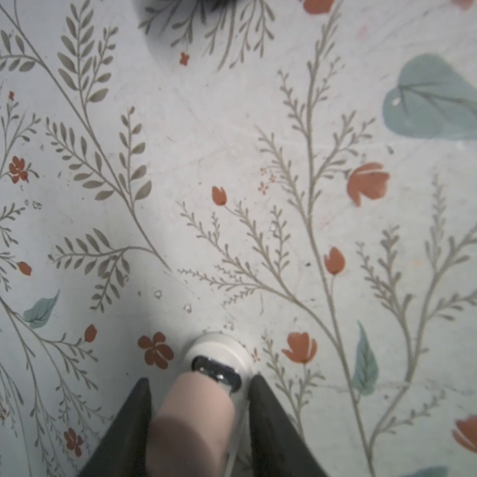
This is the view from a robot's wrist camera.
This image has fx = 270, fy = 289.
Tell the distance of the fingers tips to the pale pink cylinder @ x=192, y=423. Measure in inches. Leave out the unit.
1.0
